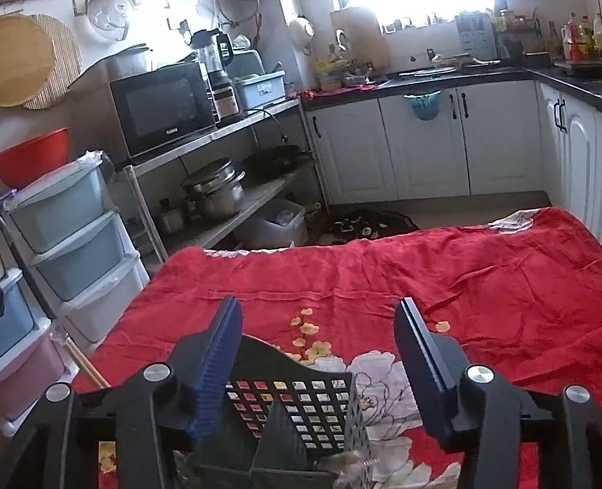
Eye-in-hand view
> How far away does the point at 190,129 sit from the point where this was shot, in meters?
~1.16 m
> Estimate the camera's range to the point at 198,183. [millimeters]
~1328 mm
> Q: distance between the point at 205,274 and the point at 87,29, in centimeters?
~125 cm
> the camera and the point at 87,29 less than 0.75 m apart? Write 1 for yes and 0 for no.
0
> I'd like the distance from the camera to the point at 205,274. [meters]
~0.66 m
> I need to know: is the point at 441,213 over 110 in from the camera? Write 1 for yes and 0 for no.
0
